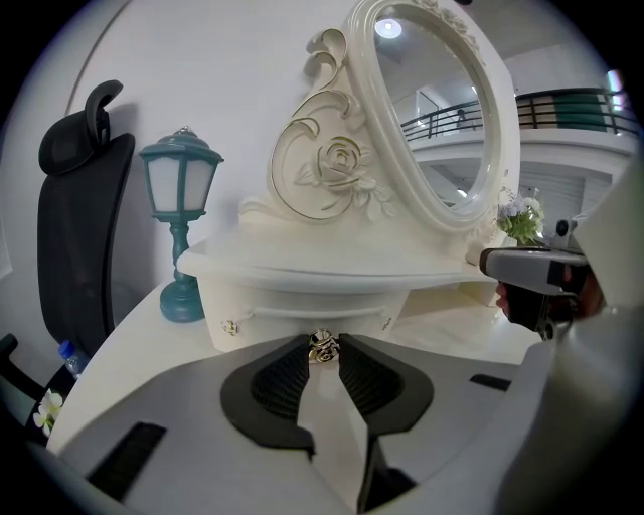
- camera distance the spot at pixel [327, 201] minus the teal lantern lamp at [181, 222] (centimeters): 9
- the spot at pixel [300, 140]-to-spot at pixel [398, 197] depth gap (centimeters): 6
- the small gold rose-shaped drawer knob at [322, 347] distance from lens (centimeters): 10
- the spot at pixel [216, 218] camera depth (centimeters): 19
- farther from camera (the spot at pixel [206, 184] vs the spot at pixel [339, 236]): spot at pixel [339, 236]
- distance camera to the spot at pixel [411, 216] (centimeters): 24
